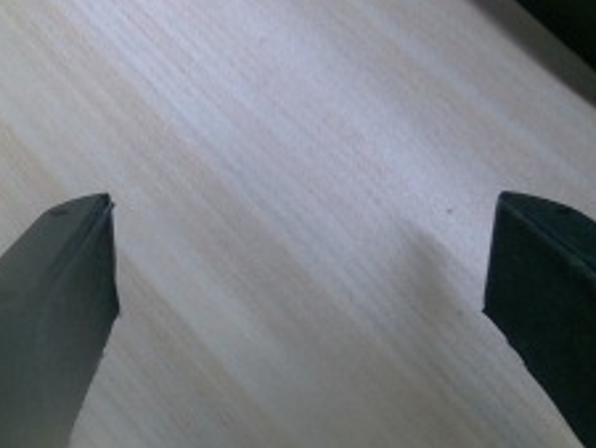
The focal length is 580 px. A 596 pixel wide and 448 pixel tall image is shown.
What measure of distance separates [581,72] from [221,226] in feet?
0.296

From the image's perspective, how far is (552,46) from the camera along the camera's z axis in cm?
13.7

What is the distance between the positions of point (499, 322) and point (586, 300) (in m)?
0.033

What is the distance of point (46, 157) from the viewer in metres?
0.134

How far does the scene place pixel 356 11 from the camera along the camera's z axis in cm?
13.8

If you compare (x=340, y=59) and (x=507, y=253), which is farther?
(x=340, y=59)

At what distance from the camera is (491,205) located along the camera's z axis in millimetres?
133

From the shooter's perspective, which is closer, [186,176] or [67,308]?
[67,308]

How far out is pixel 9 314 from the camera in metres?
0.064

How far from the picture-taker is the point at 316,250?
13.1 centimetres

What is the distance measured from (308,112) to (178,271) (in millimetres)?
48

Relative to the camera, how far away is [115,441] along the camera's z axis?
0.127 metres

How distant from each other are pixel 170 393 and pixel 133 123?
0.207ft

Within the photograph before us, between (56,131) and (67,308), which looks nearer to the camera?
(67,308)

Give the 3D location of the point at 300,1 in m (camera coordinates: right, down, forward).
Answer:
(0.001, -0.054, 0.138)

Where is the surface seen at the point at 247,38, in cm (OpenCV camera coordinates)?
(-1.2, -4.5, 13.7)

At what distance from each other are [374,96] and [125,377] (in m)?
0.086

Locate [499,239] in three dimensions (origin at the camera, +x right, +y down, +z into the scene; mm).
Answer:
(33, 2, 98)

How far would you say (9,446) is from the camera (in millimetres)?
68

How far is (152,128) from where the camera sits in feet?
0.441

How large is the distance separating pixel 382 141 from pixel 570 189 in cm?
4.3
